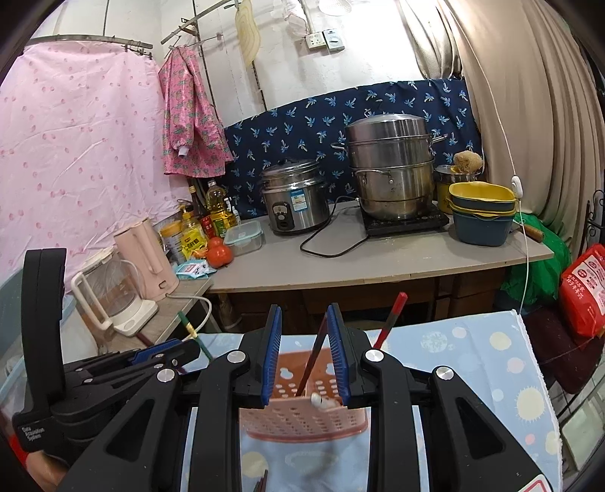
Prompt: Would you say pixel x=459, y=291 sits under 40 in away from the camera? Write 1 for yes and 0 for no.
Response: 1

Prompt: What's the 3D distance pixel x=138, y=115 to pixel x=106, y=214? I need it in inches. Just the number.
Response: 20

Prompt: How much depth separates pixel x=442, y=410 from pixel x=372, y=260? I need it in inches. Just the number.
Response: 22

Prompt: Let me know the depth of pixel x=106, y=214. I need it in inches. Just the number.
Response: 25

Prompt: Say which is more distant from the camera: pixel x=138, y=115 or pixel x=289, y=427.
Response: pixel x=138, y=115

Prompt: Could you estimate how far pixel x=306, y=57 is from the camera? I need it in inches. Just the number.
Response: 34

